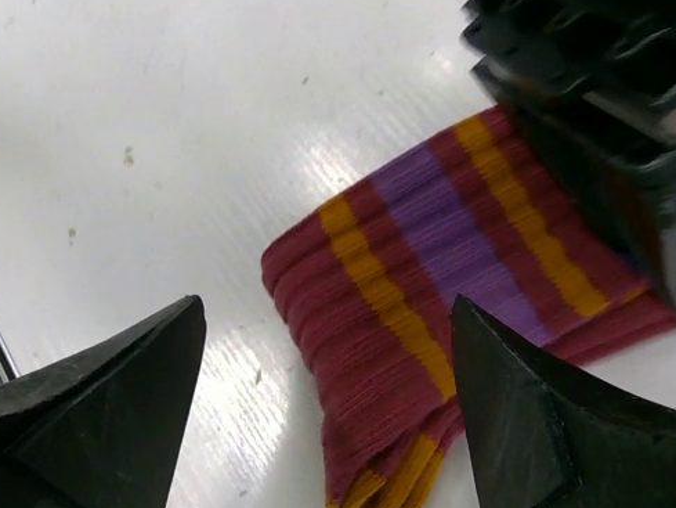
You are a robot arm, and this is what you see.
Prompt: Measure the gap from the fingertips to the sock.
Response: 0.06 metres

